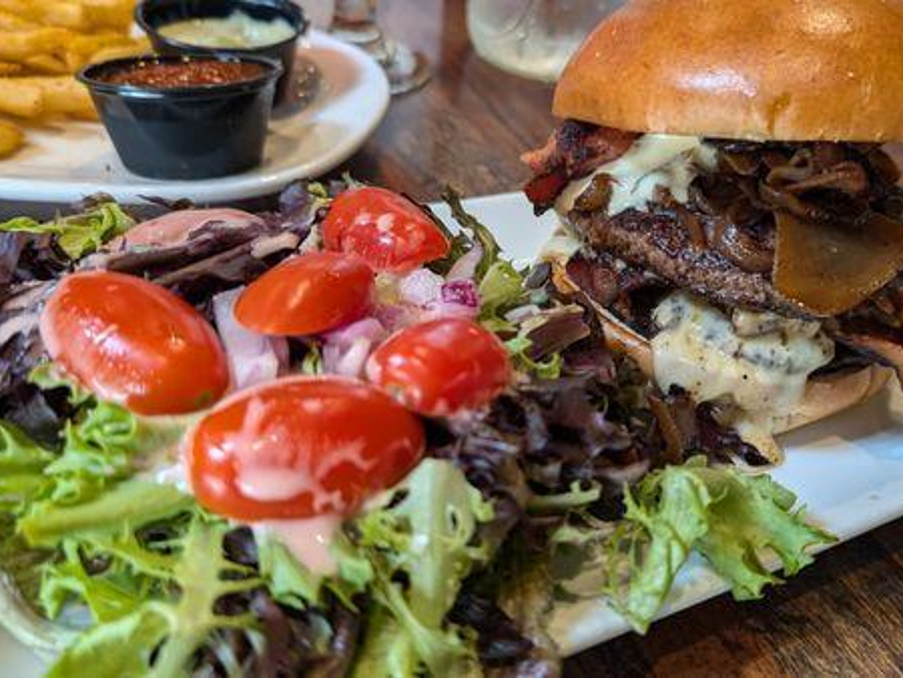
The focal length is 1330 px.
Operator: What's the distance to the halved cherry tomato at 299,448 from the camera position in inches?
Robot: 9.7 inches
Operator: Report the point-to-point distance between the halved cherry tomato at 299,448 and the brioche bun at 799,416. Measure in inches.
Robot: 5.2 inches
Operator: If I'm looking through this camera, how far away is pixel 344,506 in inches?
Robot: 9.8 inches
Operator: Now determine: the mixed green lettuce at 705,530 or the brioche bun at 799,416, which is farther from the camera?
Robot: the brioche bun
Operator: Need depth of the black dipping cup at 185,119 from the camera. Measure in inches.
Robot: 14.5 inches
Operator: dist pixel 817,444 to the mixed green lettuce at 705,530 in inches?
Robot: 2.9 inches
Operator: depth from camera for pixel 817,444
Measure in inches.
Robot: 12.9 inches
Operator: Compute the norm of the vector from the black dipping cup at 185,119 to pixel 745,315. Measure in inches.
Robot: 6.5 inches
